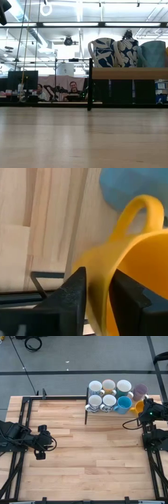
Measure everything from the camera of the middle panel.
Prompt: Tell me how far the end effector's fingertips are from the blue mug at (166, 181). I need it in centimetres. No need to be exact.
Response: 9 centimeters

